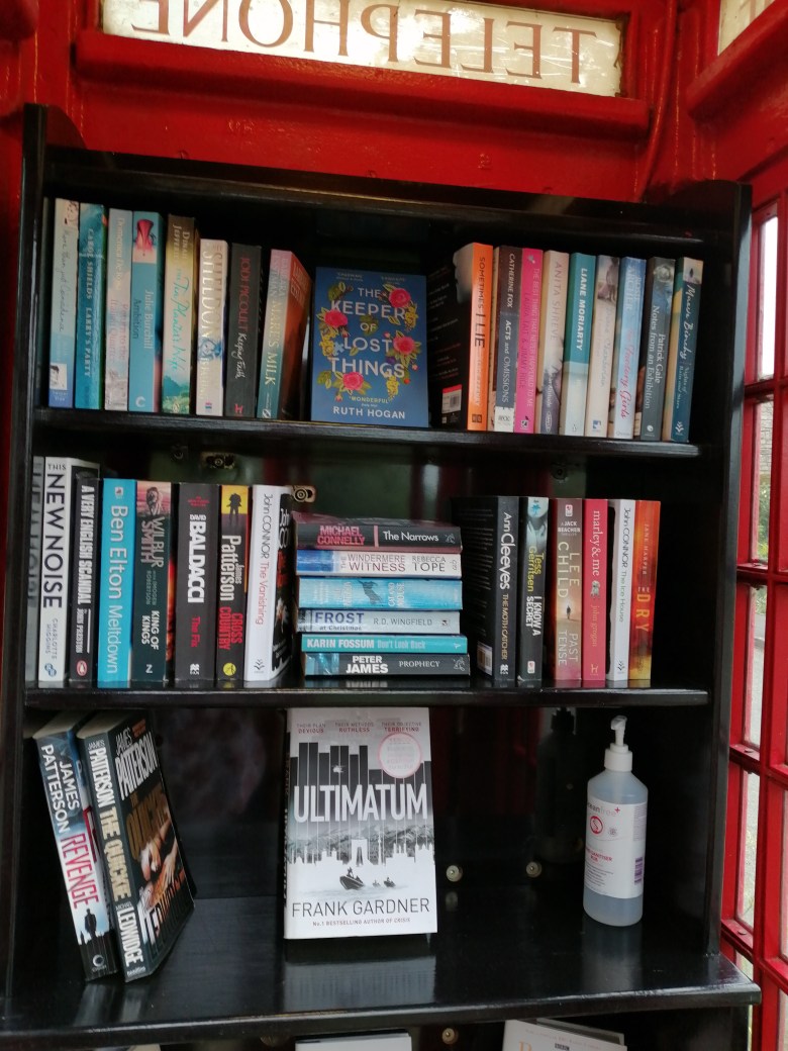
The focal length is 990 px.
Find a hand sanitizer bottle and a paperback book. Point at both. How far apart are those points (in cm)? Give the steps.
Hand sanitizer bottle: at (614, 838), depth ≈ 85.3 cm
Paperback book: at (359, 824), depth ≈ 86.2 cm
Offset across the image ≈ 22.2 cm
Depth offset = 86.2 - 85.3 = 0.9 cm
Straight-line distance = sqrt(offset across the image^2 + depth offset^2) = sqrt(22.2^2 + 0.9^2) = 22.2 cm
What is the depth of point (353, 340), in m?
0.85
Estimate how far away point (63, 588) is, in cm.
76.8
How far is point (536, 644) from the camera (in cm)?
83.0
